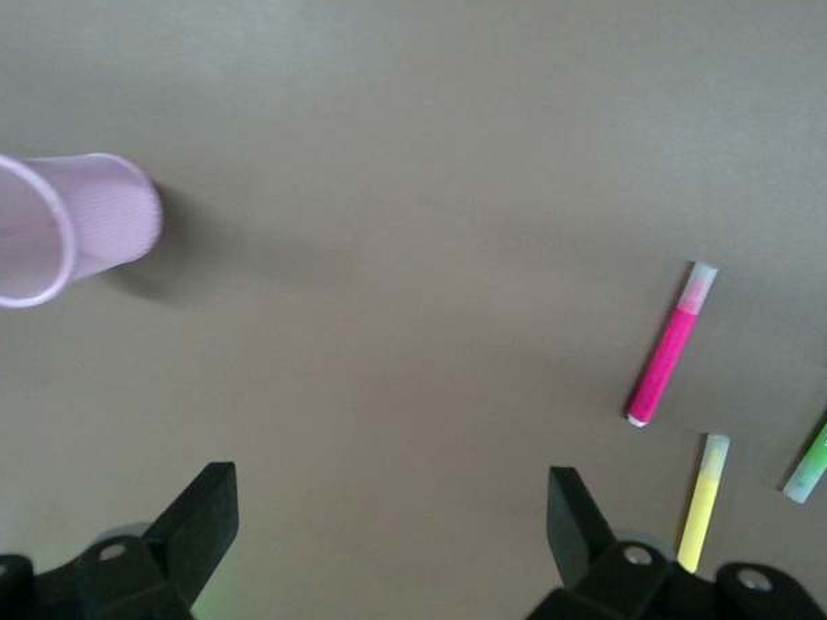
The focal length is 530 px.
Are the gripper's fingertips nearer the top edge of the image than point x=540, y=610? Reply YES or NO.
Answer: YES
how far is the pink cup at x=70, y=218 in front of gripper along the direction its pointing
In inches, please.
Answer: around 5.7 inches
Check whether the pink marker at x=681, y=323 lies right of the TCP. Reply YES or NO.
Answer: YES
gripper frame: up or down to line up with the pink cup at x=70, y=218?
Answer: up
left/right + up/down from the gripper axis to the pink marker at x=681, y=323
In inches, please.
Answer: right: 7.7 inches and up: 1.0 inches
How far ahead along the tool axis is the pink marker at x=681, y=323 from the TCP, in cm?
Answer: around 21.9 centimetres
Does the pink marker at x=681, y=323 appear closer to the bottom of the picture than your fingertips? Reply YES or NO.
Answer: NO
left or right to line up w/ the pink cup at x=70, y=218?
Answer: left
